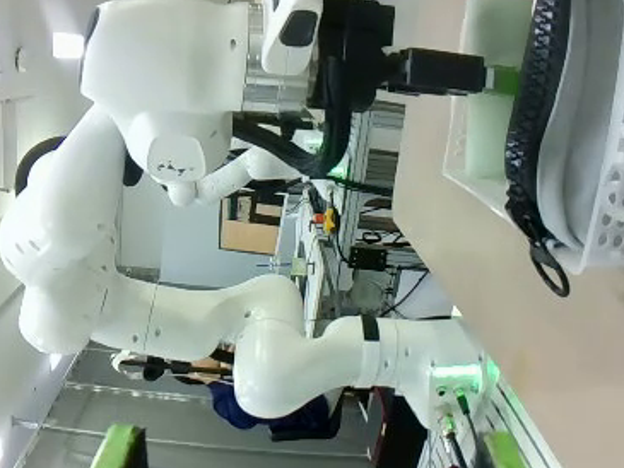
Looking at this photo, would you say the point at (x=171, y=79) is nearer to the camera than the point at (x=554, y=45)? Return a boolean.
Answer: False
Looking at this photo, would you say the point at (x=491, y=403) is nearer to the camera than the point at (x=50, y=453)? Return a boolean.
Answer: True
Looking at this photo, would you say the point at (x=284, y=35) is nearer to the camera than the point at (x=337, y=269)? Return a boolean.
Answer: True
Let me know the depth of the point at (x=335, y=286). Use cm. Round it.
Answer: 225 cm.
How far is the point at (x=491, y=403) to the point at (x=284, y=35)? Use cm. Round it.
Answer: 64 cm.
